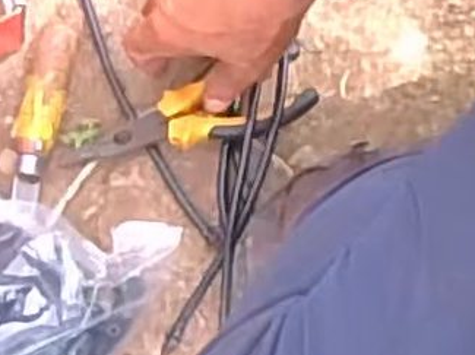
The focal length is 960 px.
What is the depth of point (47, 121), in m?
0.580
